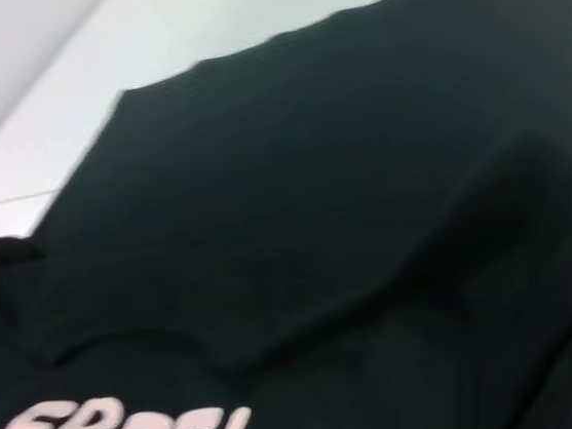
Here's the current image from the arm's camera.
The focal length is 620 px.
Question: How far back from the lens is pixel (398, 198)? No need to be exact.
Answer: Approximately 37 centimeters.

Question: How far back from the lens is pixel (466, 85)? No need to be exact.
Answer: Approximately 40 centimeters.

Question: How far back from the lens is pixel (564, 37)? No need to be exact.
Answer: Approximately 38 centimeters.

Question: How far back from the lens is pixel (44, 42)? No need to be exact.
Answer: Approximately 100 centimeters.

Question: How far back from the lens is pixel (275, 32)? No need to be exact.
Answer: Approximately 62 centimeters.

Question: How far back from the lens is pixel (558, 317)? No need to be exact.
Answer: Approximately 27 centimeters.

